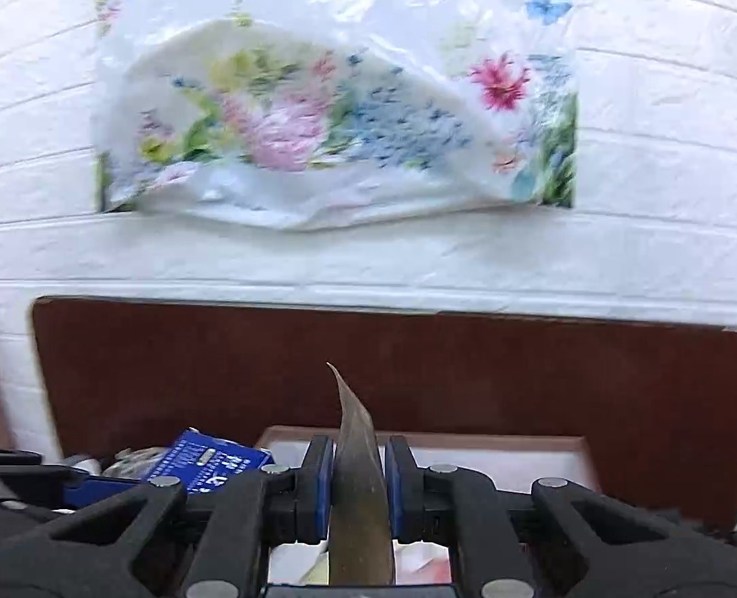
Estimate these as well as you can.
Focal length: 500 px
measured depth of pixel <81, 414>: 0.55 meters
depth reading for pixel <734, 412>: 0.39 meters
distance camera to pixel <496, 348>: 0.43 meters
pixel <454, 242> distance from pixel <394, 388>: 0.14 meters
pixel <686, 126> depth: 0.39 meters
